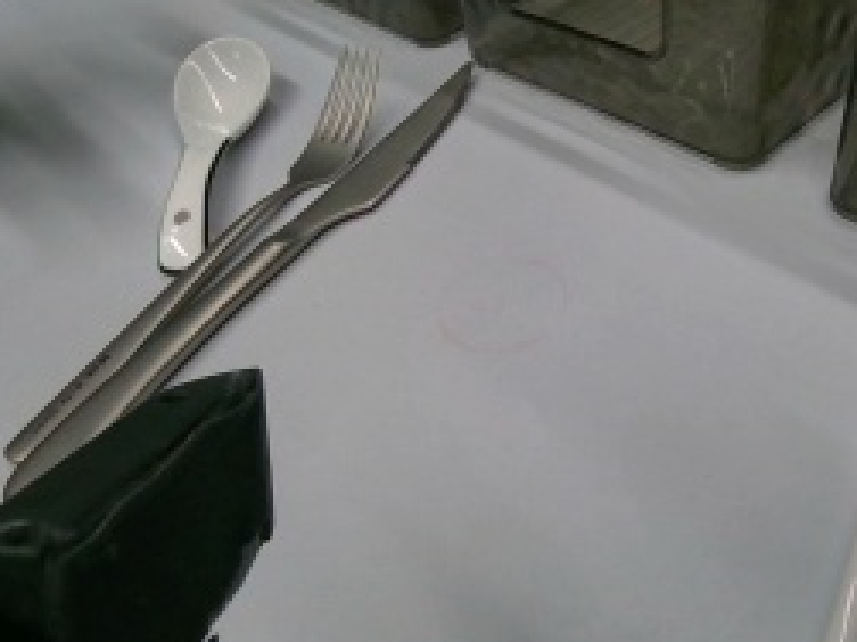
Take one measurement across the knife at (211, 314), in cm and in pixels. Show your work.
True size ≈ 20.6 cm
Endpoints: (4, 492), (463, 99)
Size in the image = sqrt((463 - 4)^2 + (492 - 99)^2) = 604 px
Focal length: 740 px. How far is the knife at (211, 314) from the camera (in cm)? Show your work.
Depth = focal length * true size / size in the image = 740 * 20.6 / 604 = 25.2 cm
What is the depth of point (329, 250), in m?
0.251
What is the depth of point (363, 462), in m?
0.191
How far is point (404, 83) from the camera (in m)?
0.322
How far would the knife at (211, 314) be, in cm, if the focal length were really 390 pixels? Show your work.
Depth = focal length * true size / size in the image = 390 * 20.6 / 604 = 13.3 cm
